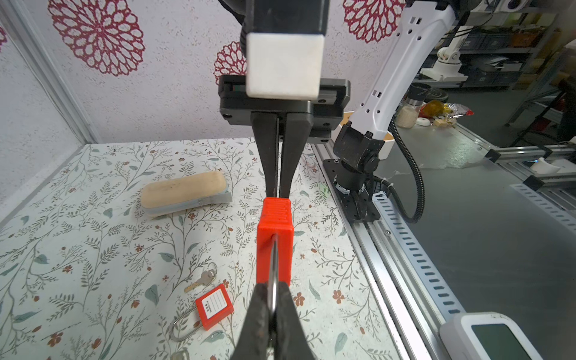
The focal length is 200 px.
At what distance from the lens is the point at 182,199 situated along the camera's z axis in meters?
0.422

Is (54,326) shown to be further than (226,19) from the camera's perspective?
No

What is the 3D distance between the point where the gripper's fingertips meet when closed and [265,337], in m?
0.030

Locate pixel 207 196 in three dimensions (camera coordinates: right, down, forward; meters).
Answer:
(-0.136, 0.037, 0.433)

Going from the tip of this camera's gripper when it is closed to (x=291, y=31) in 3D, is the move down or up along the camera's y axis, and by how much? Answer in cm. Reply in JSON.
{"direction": "up", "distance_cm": 10.1}

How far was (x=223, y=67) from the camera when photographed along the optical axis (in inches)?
23.62

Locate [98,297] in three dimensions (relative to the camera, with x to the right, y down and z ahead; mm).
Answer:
(-274, 178, 320)

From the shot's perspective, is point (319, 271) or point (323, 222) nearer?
point (319, 271)

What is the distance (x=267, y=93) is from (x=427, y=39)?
36.9cm

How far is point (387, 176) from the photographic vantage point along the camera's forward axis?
528 millimetres

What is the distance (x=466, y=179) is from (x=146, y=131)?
963 mm

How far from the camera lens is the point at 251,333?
6.5 cm

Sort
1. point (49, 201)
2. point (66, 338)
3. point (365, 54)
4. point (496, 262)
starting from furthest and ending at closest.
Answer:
point (365, 54) → point (49, 201) → point (496, 262) → point (66, 338)

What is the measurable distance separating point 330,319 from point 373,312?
6.9cm

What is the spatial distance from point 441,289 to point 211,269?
38.5 cm

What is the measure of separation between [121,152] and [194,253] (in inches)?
16.82

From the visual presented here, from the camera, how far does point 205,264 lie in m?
0.359

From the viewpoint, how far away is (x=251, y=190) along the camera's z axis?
490 millimetres

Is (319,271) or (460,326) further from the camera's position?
(319,271)

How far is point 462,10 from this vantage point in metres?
0.299

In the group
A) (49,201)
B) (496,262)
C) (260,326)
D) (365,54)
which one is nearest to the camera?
(260,326)

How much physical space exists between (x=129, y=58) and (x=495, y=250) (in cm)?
94.9

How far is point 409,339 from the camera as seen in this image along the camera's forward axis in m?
0.283

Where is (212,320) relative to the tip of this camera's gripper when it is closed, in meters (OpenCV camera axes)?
(-0.080, 0.137, 0.190)

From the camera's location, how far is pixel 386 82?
0.347 meters

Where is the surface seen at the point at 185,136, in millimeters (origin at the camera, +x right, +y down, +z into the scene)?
(-303, -137, 718)

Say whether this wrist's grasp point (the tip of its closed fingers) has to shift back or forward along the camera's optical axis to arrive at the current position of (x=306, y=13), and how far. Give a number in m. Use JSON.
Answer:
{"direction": "back", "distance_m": 0.022}
